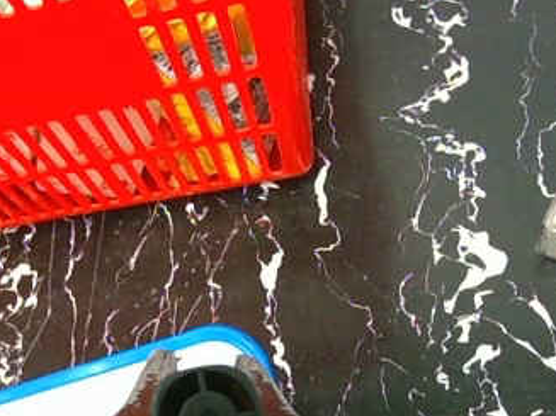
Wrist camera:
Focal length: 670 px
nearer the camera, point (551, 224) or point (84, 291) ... Point (551, 224)
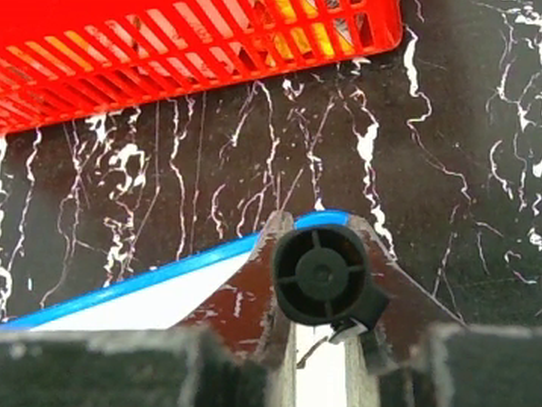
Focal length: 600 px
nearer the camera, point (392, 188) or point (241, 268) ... Point (241, 268)
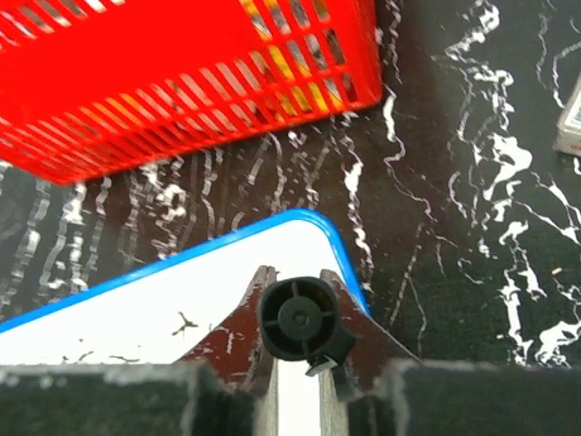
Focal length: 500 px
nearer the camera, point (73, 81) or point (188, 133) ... Point (73, 81)
